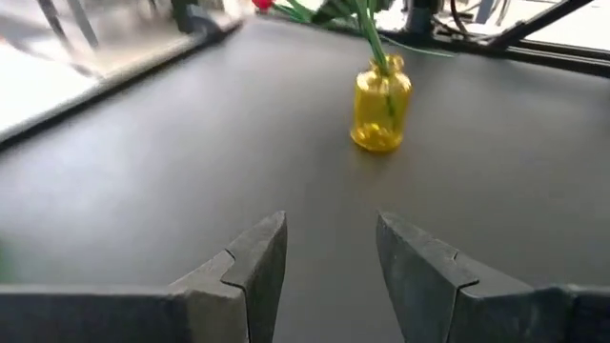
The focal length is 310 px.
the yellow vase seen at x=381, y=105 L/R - right
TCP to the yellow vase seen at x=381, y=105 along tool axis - 234 mm
